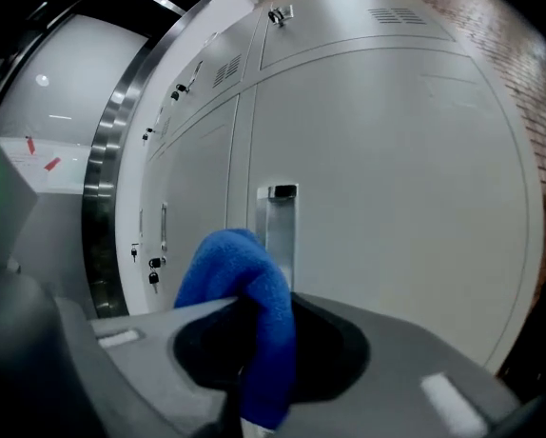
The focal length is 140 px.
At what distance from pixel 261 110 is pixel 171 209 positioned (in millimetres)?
245

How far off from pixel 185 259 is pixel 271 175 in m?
0.20

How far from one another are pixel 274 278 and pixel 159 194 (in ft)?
1.25

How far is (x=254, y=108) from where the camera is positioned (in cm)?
14.8

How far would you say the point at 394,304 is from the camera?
0.246 feet

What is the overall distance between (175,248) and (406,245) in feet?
1.07

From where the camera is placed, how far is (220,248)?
89mm

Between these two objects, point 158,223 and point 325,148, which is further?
point 158,223

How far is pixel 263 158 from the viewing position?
0.14 metres

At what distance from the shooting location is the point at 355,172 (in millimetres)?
94

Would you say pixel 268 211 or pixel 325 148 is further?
pixel 268 211

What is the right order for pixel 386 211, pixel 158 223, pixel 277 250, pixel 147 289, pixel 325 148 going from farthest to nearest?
pixel 147 289, pixel 158 223, pixel 277 250, pixel 325 148, pixel 386 211

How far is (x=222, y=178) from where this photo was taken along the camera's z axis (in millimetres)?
170

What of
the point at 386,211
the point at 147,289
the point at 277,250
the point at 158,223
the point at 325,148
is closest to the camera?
the point at 386,211

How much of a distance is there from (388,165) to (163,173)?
0.43 metres

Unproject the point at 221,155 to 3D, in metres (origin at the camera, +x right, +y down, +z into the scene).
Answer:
(-0.068, -0.083, 0.174)

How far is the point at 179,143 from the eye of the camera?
0.848 ft

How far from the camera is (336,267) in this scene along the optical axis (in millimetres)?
100

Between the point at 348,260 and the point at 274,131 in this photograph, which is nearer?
the point at 348,260

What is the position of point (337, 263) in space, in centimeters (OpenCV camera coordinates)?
(4.8, 3.3, 9.9)

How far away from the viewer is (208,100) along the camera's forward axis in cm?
21.0

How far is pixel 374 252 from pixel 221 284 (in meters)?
0.10

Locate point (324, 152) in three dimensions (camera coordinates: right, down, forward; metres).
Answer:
(0.042, -0.053, 0.106)
